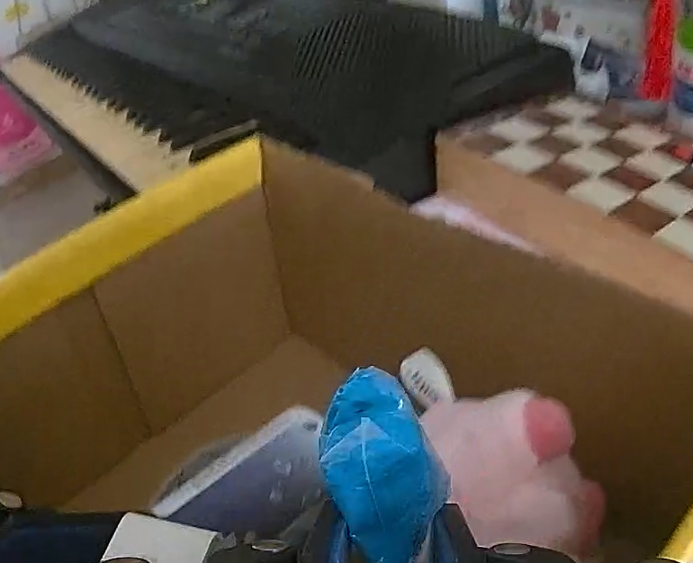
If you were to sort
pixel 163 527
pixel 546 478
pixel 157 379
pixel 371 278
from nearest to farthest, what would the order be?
pixel 163 527 < pixel 546 478 < pixel 371 278 < pixel 157 379

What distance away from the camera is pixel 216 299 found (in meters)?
0.32

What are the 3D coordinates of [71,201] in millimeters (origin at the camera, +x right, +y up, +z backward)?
(-968, 301, -2228)

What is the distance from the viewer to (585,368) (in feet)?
0.68

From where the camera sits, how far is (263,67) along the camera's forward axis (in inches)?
24.70

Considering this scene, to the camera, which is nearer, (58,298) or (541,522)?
(541,522)

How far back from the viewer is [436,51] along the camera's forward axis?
1.832 feet

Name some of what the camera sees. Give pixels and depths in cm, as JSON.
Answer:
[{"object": "blue wrapped packet", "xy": [379, 491], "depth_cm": 12.5}, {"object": "pink plush", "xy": [501, 464], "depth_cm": 19.0}]

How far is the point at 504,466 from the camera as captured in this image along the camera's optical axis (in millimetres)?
190

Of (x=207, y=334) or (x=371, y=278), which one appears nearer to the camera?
(x=371, y=278)

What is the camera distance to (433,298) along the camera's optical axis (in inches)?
9.96

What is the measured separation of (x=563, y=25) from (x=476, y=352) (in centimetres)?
51.2

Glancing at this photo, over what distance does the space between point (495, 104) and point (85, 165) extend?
405 millimetres

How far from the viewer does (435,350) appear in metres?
0.27

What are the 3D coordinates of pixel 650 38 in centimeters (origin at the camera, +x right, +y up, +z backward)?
(21.8, 18.5, -43.6)

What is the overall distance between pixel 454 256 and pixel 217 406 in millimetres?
156

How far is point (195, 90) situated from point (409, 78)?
0.777 ft

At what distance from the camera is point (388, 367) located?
30.2 centimetres
